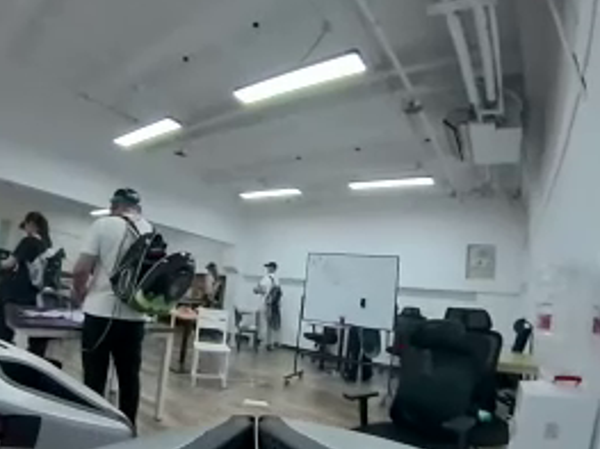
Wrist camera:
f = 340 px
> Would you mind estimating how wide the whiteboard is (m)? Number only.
1.11
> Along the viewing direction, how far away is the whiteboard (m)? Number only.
4.12
